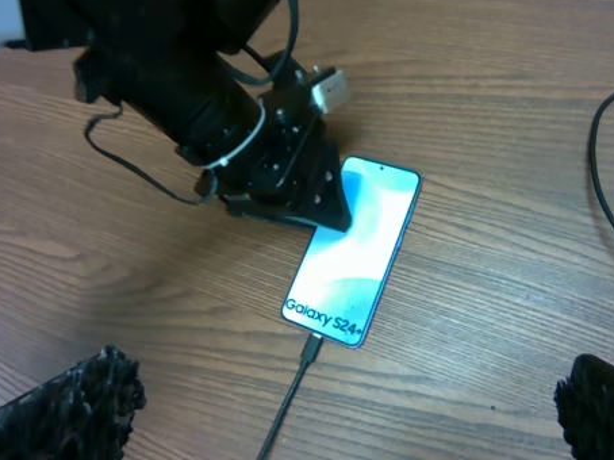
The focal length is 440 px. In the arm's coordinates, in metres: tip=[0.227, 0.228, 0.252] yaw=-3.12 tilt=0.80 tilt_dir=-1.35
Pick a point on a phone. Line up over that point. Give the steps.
Phone: at (338, 284)
Going straight down, the gripper lands at: (424, 374)
Error right in the image ≈ -0.067 m
Error up in the image ≈ 0.070 m
Image right, in the arm's axes = (cos(yaw), sin(yaw)) = (cos(-3.12), sin(-3.12)) = (-1.000, -0.022)
Image up, in the arm's axes = (-sin(yaw), cos(yaw)) = (0.022, -1.000)
Move = error right × image right + error up × image up = -0.067 × (-1.000, -0.022) + 0.070 × (0.022, -1.000) = (0.069, -0.069) m
Target = tip + move = (0.227, 0.228) + (0.069, -0.069) = (0.296, 0.159) m
Distance to move = √(0.069² + (-0.069)²) = 0.098 m
Lined up before moving (within 0.02 m)? 0.098 ≥ 0.02, so no
